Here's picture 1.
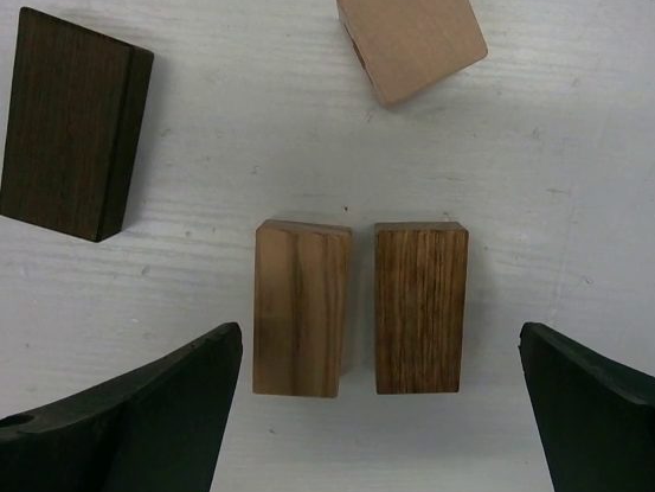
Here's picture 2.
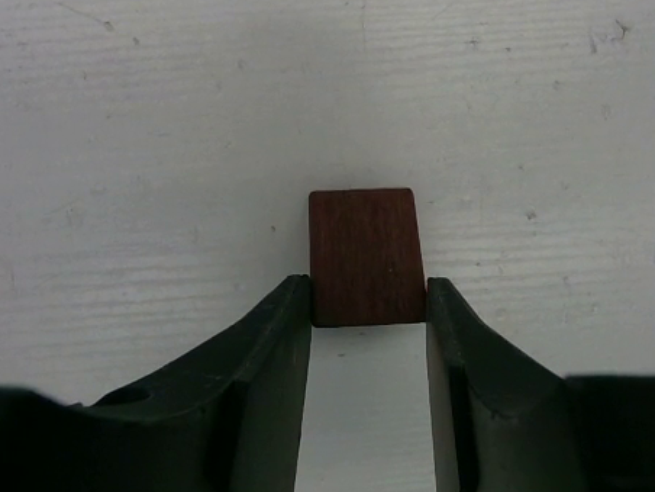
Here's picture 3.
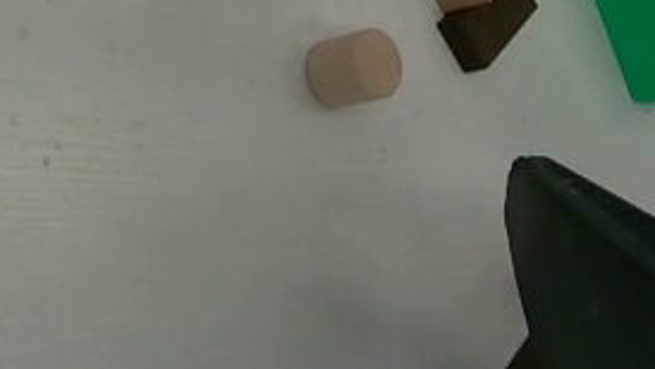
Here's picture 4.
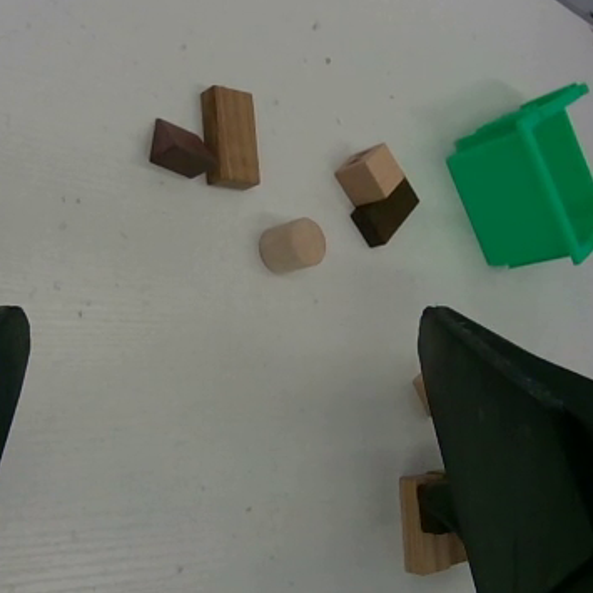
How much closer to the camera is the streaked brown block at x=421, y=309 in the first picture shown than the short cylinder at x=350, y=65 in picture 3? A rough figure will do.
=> 225 millimeters
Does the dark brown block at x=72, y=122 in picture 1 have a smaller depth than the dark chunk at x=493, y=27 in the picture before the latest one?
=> Yes
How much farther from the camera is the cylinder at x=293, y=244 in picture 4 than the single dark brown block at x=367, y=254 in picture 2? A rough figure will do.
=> 233 millimeters
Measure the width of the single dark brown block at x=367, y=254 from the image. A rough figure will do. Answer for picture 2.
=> 29 millimeters
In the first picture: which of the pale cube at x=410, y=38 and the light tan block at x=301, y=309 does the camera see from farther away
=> The light tan block
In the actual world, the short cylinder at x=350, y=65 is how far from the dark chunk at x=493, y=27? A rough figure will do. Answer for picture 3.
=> 107 millimeters
